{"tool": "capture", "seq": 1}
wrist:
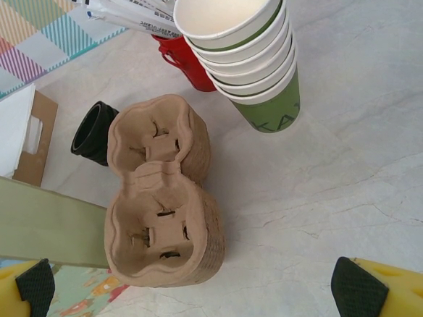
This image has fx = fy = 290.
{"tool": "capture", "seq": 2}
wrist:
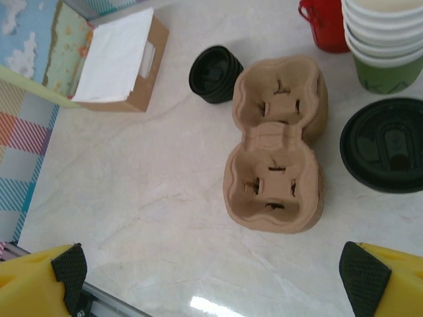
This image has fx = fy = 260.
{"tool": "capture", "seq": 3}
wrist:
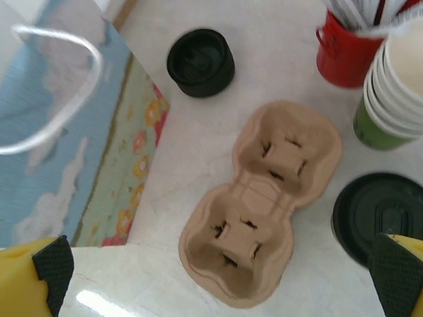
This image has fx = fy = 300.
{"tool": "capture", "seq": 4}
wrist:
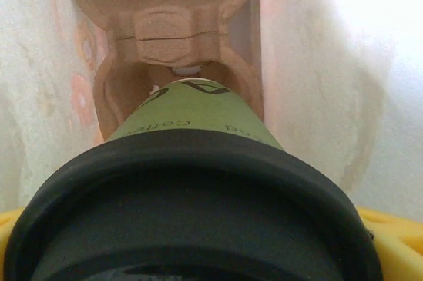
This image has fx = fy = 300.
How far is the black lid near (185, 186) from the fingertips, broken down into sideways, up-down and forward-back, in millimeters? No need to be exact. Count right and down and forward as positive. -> (+0, -31, -21)
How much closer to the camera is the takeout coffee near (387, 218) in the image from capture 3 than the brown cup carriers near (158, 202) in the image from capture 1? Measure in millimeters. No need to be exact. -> 54
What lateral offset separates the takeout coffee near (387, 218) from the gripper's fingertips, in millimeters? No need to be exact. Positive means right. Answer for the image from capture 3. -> +144
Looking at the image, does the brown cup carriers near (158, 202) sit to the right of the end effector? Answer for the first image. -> no
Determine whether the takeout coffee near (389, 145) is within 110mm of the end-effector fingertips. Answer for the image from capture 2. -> no
